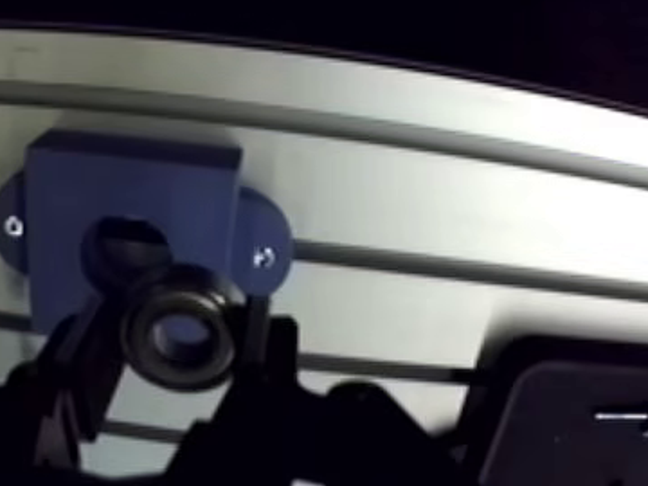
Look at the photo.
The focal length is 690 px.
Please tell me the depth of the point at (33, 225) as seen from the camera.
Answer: 0.231 metres.
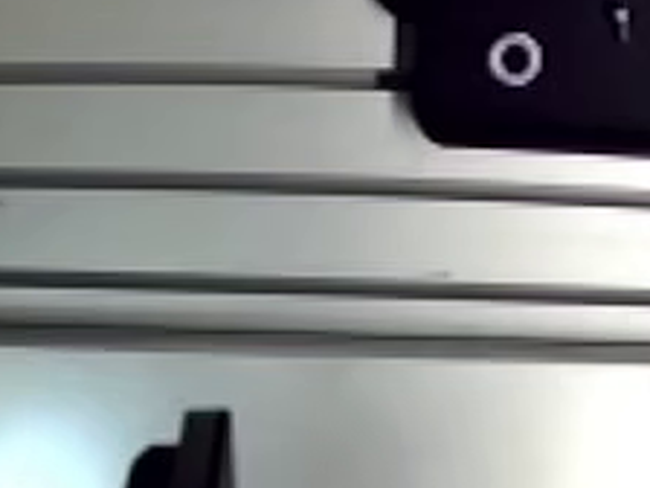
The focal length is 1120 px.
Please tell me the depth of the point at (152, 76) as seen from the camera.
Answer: 0.499 metres.
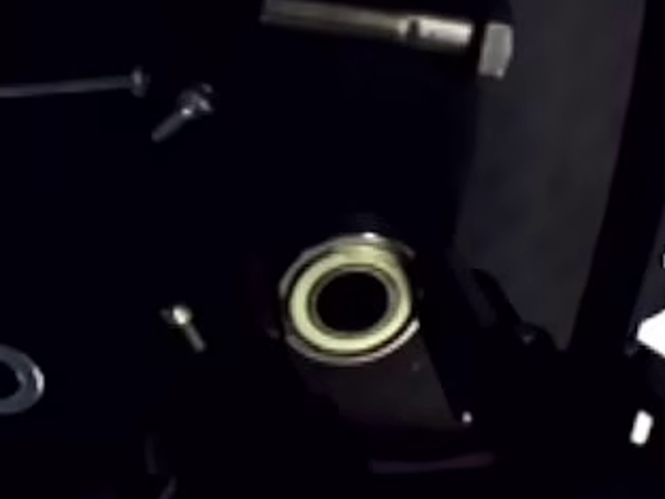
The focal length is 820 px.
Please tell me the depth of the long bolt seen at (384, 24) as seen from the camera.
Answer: 0.146 metres.
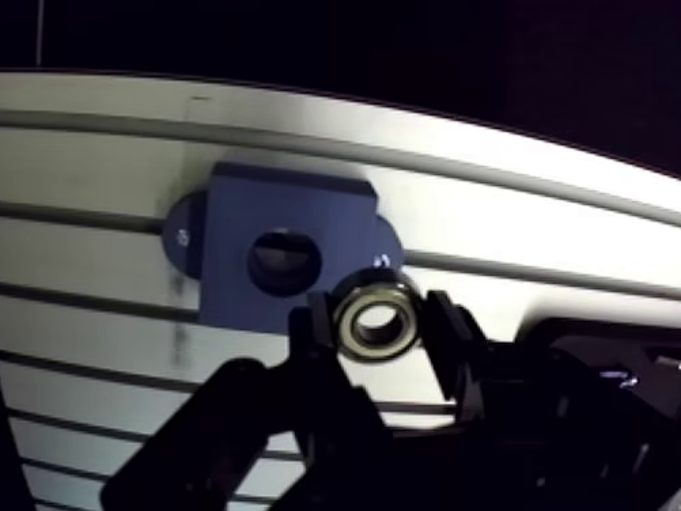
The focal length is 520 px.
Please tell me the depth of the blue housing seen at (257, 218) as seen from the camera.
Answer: 0.228 metres.
